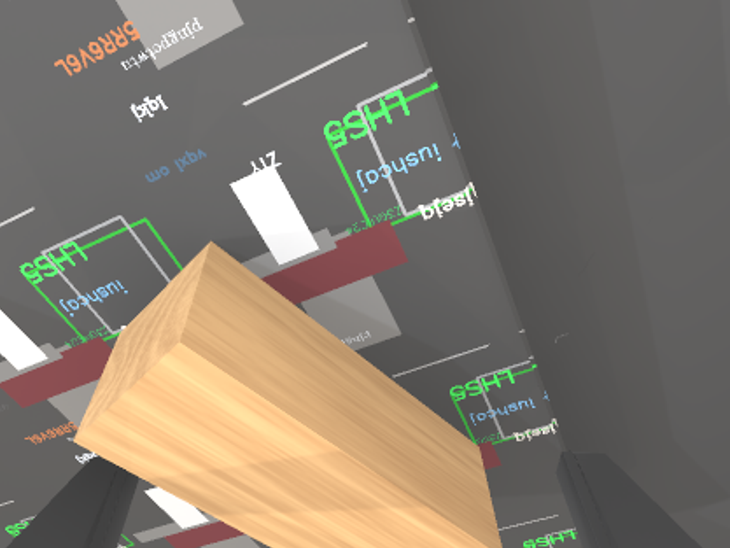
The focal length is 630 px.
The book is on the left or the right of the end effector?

left

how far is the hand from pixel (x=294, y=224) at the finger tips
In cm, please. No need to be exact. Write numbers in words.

five centimetres

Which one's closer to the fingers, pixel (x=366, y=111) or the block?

the block

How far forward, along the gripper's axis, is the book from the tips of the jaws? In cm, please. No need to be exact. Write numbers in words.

two centimetres

